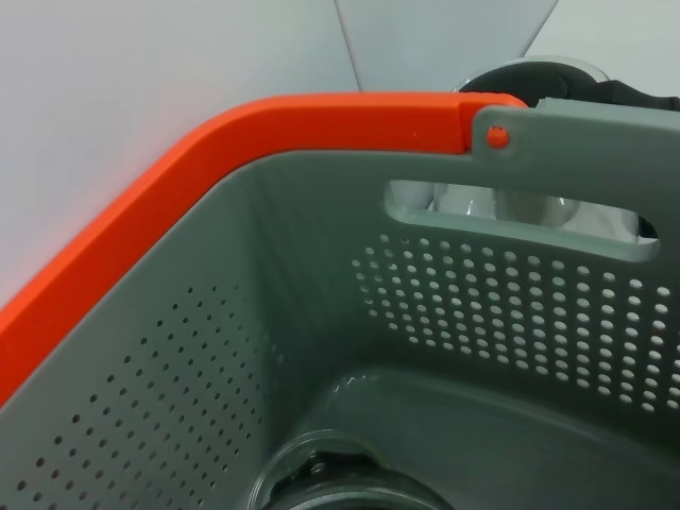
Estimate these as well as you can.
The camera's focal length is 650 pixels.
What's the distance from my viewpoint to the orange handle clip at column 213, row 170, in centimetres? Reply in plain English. Measured from the camera, the orange handle clip at column 213, row 170 is 28.5 cm away.
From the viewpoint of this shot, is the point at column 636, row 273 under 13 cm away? Nope
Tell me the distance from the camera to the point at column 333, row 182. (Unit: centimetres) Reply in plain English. From the viewpoint of this photo, the point at column 333, row 182 is 29.3 cm away.
